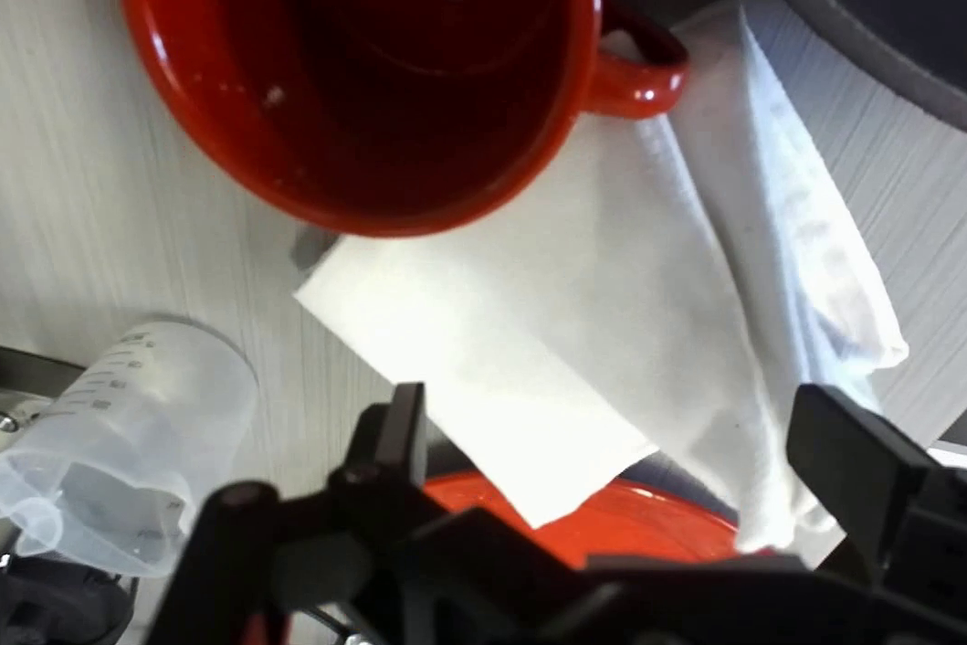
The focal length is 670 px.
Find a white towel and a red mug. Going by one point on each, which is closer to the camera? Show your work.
White towel: at (613, 322), depth ≈ 21.9 cm
Red mug: at (382, 111), depth ≈ 18.8 cm
Depths: 18.8 < 21.9
Closer: red mug
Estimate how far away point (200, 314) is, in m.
0.293
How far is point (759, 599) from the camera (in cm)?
9.1
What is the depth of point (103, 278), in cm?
29.0
